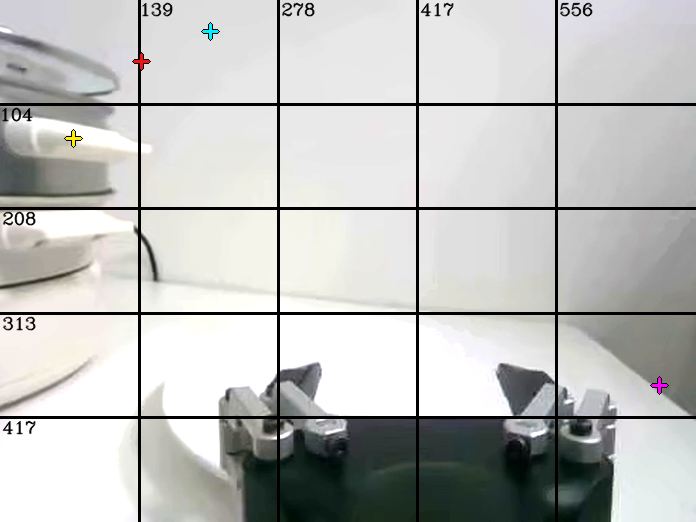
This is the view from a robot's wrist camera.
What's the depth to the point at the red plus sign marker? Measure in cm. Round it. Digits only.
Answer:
68
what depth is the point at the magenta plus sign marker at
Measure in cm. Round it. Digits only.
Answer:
72
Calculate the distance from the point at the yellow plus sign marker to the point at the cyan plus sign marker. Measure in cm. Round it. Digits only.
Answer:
42
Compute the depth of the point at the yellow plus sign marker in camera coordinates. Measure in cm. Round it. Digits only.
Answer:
31
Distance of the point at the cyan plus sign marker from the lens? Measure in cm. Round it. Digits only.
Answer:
65
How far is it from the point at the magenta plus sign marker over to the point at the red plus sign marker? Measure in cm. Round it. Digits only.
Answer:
92
